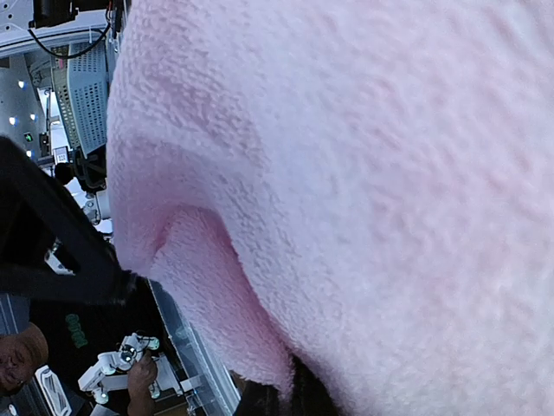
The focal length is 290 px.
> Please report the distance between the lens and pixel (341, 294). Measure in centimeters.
It's roughly 5.6 cm from the lens.
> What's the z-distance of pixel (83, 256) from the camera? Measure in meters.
Its depth is about 0.092 m.
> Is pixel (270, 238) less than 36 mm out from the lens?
Nope
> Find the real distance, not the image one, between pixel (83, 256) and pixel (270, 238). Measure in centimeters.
I'd say 7.9 cm.
